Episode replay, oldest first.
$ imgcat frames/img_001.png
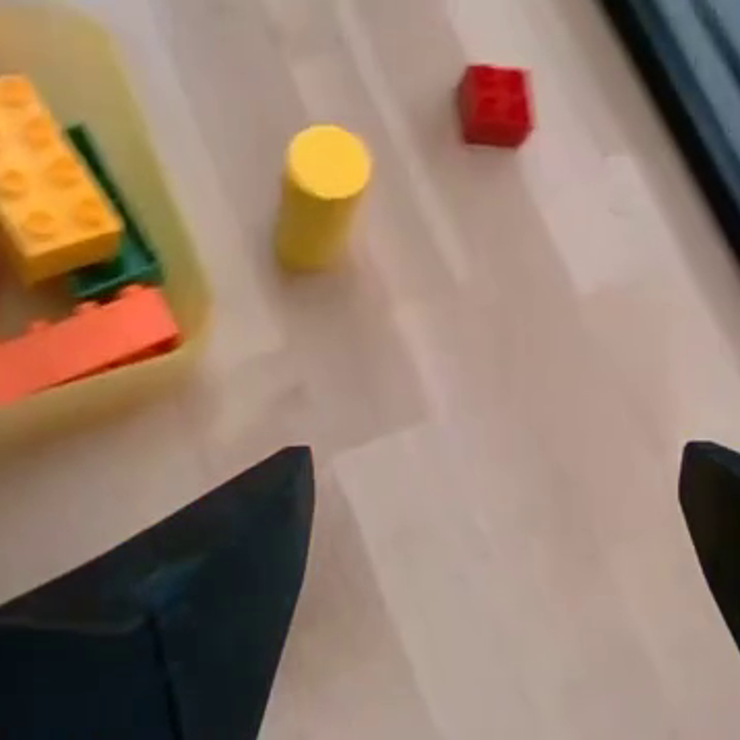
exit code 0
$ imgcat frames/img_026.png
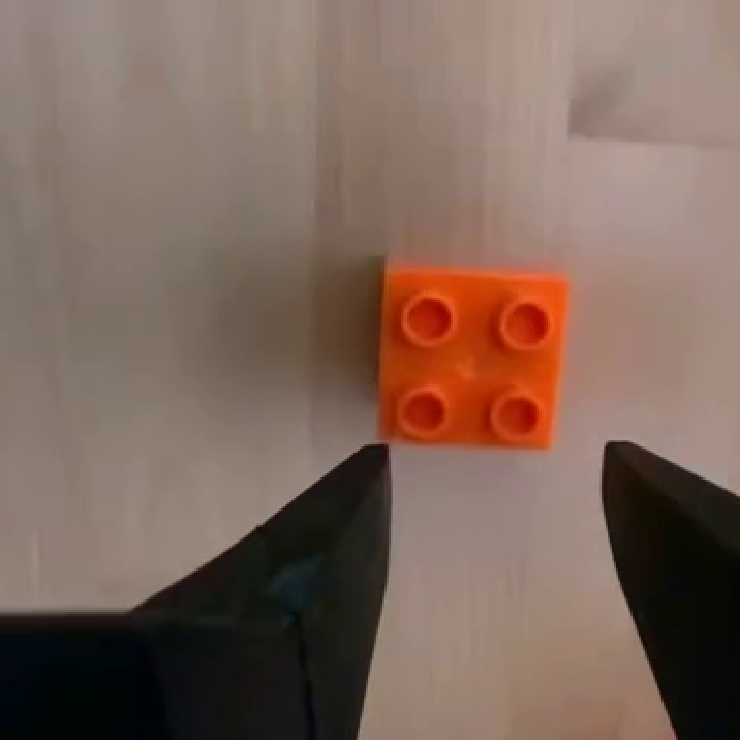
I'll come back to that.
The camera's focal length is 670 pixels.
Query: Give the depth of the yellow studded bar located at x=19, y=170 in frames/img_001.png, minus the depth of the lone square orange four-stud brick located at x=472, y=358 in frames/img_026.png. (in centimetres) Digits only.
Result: 9.7
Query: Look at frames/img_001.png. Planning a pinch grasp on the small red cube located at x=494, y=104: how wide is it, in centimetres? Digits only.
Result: 3.4
